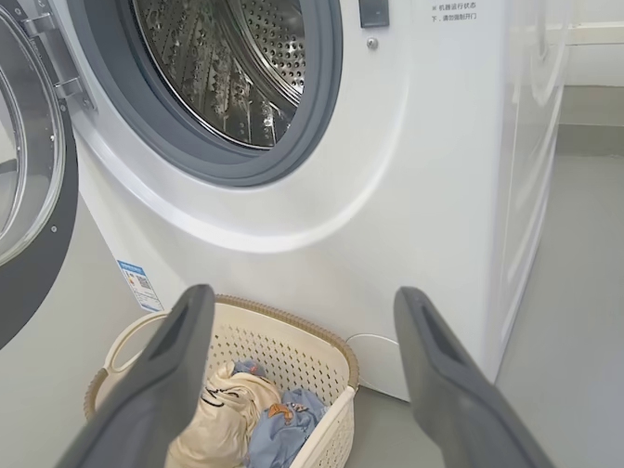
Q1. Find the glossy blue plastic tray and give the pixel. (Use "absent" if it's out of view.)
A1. absent

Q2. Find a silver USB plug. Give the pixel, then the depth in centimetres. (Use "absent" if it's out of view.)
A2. absent

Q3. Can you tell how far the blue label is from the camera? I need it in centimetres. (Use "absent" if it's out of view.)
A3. 77 centimetres, roughly.

